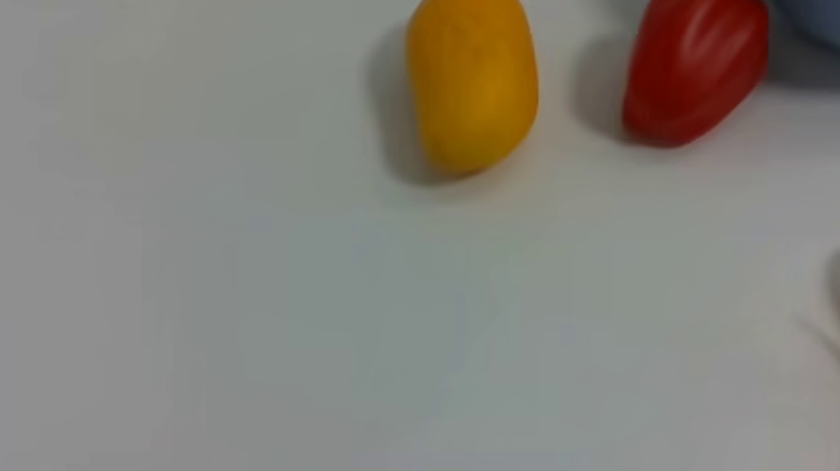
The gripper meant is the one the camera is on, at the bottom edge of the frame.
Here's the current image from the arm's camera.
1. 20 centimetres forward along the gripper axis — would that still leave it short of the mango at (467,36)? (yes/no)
Yes
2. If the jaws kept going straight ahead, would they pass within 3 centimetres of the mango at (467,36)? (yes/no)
Yes
